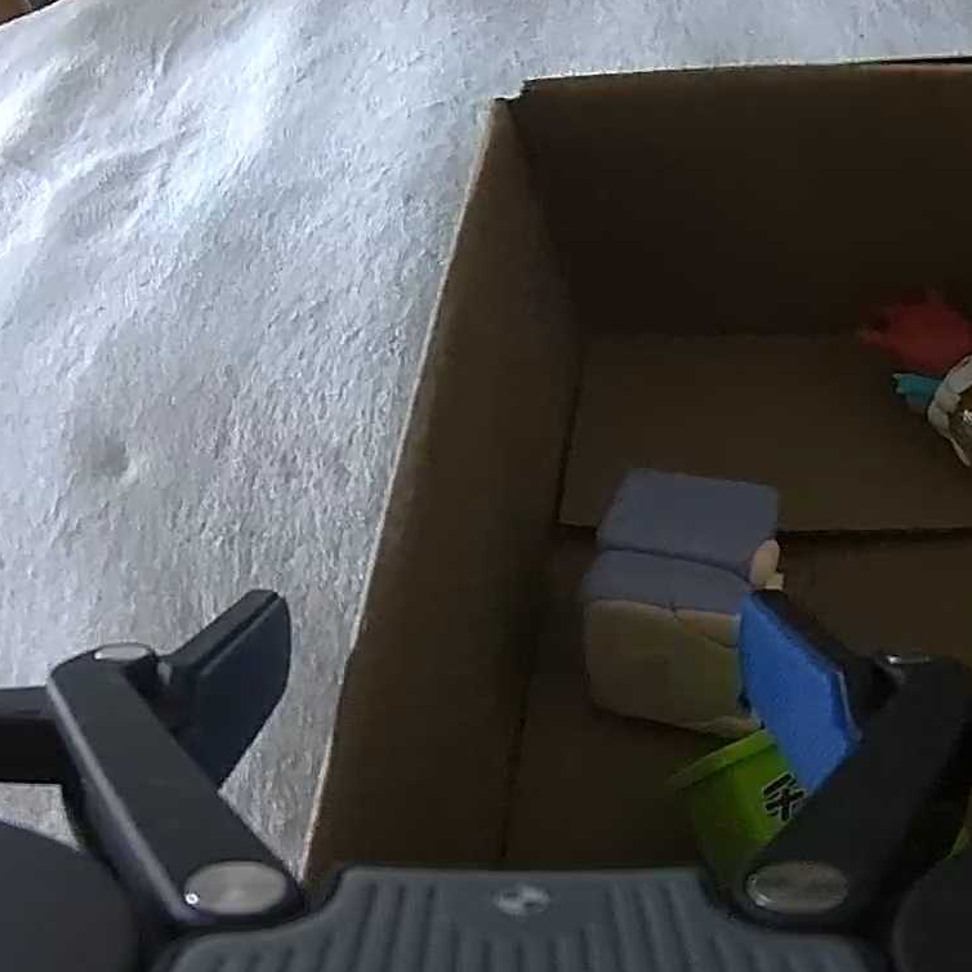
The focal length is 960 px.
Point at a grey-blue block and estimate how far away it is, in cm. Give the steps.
Location: (683, 517)
Endpoints: (612, 503), (774, 536)
Size in pixels = sqrt((774 - 612)^2 + (536 - 503)^2) = 165 px
Physical size: about 3.5 cm
Depth = focal length * physical size / size in pixels = 960 * 3.5 / 165 = 20.4 cm
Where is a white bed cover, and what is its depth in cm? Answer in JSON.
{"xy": [39, 353], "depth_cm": 36.3}
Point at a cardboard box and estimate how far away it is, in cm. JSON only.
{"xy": [676, 249], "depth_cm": 24.5}
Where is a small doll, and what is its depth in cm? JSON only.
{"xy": [970, 383], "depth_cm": 20.6}
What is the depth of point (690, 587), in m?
0.178
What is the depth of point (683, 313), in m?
0.262
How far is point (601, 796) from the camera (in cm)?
19.8
